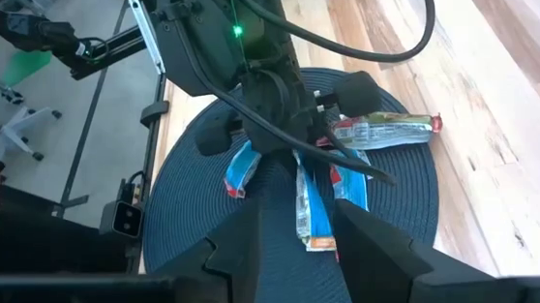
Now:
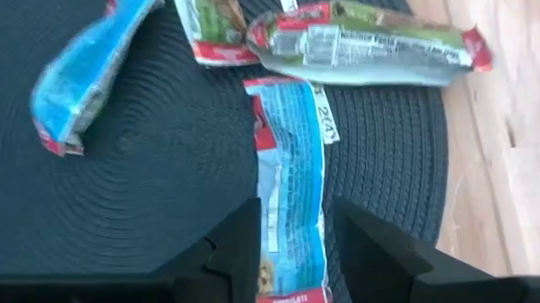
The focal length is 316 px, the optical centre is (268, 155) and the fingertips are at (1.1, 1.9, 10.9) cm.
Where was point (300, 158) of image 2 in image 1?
[353, 187]
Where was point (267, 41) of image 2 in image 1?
[333, 133]
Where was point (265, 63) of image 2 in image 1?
[333, 144]
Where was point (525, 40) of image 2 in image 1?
[471, 116]
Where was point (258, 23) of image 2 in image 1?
[328, 126]
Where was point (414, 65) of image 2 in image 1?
[408, 134]
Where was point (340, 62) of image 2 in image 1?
[370, 138]
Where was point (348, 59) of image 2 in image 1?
[374, 136]
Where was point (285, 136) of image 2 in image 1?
[345, 174]
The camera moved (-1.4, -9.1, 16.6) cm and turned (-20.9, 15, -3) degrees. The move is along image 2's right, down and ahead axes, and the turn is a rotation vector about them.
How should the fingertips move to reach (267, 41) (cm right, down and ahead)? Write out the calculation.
In image 1: (333, 133)
Lens distortion: small
Without the rotation = (333, 133) rotated by (20.9, -15, 3) degrees = (255, 11)
Disparity in y = 11 - 41 = -30 px
Pixels from centre = 11 - 155 = -144 px
Depth = (focal length * move down - pixels from centre * move ahead) / disparity = (316 * (-9.1) - (-144) * 16.6) / (-30) = (-2875.6 - (-2390.4)) / (-30) = -485.2 / (-30) = 16.2 cm
Right of the camera = (x - centre x) * depth / focal length = (267 - 268) * 16.2 / 316 = -0.1 cm
Down from the camera = (y - centre y) * depth / focal length = (41 - 155) * 16.2 / 316 = -5.8 cm
Offset = (right, down, depth) - fingertips = (-0.1, -5.8, 16.2) - (1.1, 1.9, 10.9) = (-1.2, -7.7, 5.3) cm
Between the fingers? no
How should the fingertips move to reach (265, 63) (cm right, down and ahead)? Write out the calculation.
In image 1: (333, 144)
Lens distortion: small
Without the rotation = (333, 144) rotated by (20.9, -15, 3) degrees = (254, 24)
Disparity in y = 24 - 63 = -39 px
Pixels from centre = 24 - 155 = -131 px
Depth = (focal length * move down - pixels from centre * move ahead) / disparity = (316 * (-9.1) - (-131) * 16.6) / (-39) = (-2875.6 - (-2174.6)) / (-39) = -701 / (-39) = 18.0 cm
Right of the camera = (x - centre x) * depth / focal length = (265 - 268) * 18.0 / 316 = -0.2 cm
Down from the camera = (y - centre y) * depth / focal length = (63 - 155) * 18.0 / 316 = -5.2 cm
Offset = (right, down, depth) - fingertips = (-0.2, -5.2, 18.0) - (1.1, 1.9, 10.9) = (-1.3, -7.1, 7.1) cm
Between the fingers? no
